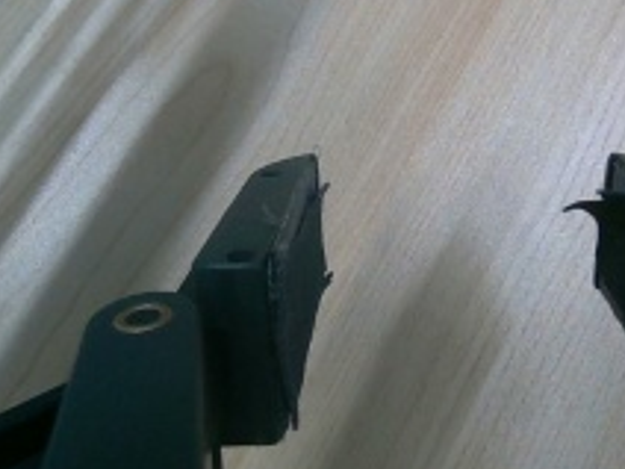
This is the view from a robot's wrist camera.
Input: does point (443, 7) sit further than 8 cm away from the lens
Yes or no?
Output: Yes.
